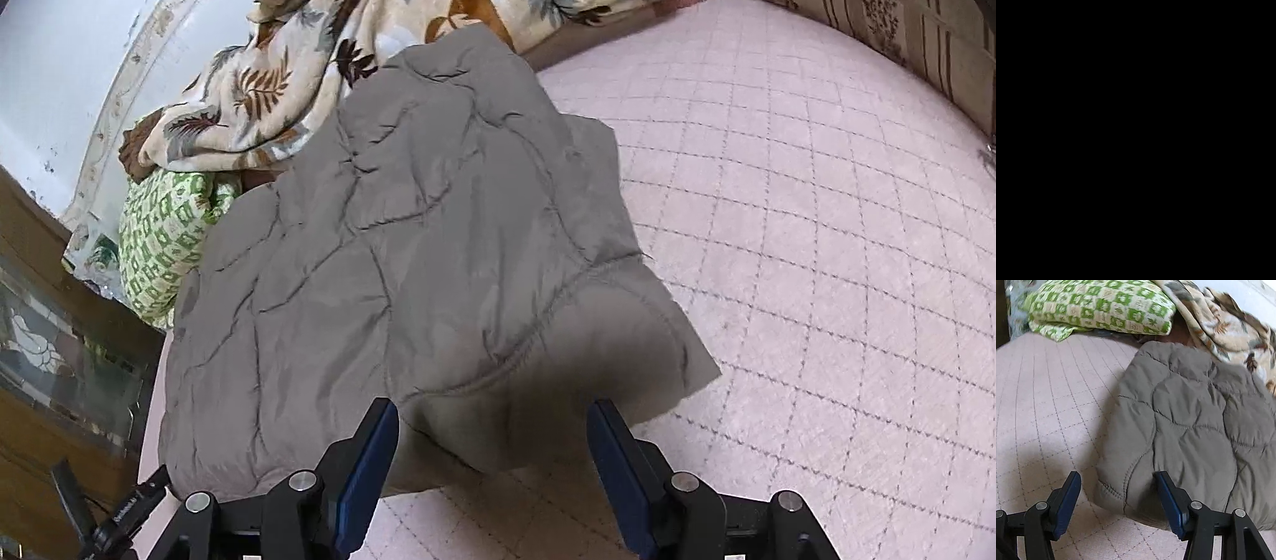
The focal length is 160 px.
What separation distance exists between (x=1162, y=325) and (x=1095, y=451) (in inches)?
13.84

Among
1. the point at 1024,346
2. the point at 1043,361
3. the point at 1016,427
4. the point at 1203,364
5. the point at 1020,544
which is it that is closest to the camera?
the point at 1020,544

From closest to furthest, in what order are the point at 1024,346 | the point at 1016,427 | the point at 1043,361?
the point at 1016,427
the point at 1043,361
the point at 1024,346

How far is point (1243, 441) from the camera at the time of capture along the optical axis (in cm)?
14.3

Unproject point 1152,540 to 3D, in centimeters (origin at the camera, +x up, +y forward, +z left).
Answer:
(-12.8, 13.4, -2.2)

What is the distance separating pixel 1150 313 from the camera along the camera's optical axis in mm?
341

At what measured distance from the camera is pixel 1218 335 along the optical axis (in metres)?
0.390

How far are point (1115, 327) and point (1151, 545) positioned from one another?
501mm

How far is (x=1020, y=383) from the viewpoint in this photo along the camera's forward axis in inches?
9.93

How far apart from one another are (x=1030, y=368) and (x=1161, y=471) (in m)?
0.352

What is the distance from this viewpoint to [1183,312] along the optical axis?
0.358 m

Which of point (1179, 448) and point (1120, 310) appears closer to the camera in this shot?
point (1179, 448)

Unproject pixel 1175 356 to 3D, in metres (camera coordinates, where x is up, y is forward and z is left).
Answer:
(0.101, 0.230, -0.064)

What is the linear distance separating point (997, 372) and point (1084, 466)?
1.124 feet

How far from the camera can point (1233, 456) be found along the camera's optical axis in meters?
0.137

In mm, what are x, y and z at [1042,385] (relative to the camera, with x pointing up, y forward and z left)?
(71, 261, 177)

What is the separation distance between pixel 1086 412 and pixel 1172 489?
0.187 meters

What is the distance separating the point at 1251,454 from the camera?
0.132 metres

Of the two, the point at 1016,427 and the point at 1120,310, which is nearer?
the point at 1016,427

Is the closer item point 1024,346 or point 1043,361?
point 1043,361

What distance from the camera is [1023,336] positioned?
0.419 meters

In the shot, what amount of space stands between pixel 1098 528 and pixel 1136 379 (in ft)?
0.569

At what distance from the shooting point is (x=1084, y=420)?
224mm
